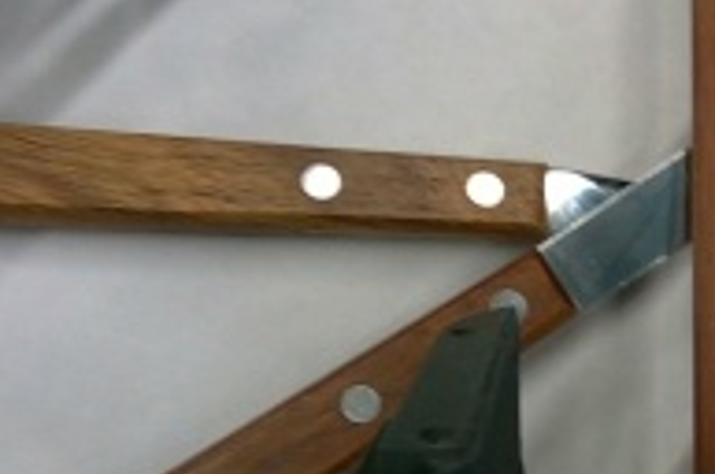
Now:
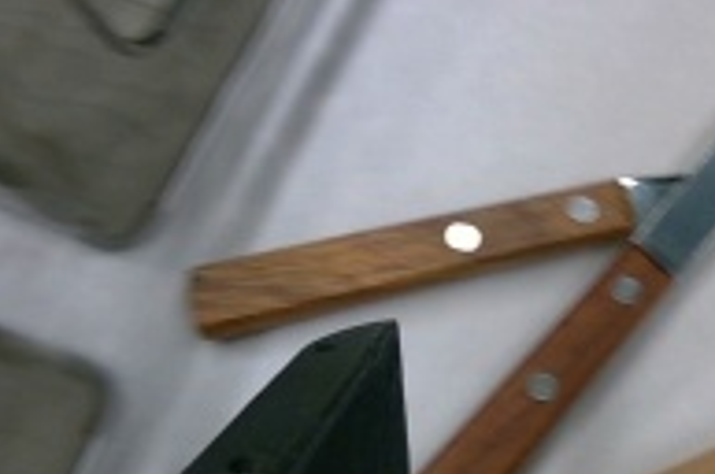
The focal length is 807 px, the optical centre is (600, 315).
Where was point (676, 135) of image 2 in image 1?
[637, 132]
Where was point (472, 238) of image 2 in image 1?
[332, 187]
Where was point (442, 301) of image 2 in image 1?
[278, 258]
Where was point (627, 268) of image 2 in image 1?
[516, 278]
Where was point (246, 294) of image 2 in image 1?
[8, 175]
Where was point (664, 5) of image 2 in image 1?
out of view
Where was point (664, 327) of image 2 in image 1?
[551, 366]
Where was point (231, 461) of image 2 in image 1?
on the gripper
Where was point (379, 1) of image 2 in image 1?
out of view
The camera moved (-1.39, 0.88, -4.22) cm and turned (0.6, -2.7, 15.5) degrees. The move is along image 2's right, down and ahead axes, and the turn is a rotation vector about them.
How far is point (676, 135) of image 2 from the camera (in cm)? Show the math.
Same point in image 1: (637, 132)
Lens distortion: small
Corrected for the turn = (637, 132) rotated by (-0.6, 2.7, -15.5) degrees = (625, 132)
Parallax in x = 625 - 676 = -51 px
Pixels from centre = 625 - 600 = 25 px
Depth = (focal length · move right - pixels from centre · move ahead) / parallax = (807 · (-1.39) - 25 · (-4.22)) / (-51) = (-1121.73 - (-105.5)) / (-51) = -1016.23 / (-51) = 19.9 cm
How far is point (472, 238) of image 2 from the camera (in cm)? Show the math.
Same point in image 1: (332, 187)
Lens distortion: small
Corrected for the turn = (332, 187) rotated by (-0.6, 2.7, -15.5) degrees = (351, 267)
Parallax in x = 351 - 472 = -121 px
Pixels from centre = 351 - 600 = -249 px
Depth = (focal length · move right - pixels from centre · move ahead) / parallax = (807 · (-1.39) - (-249) · (-4.22)) / (-121) = (-1121.73 - 1050.78) / (-121) = -2172.51 / (-121) = 18.0 cm
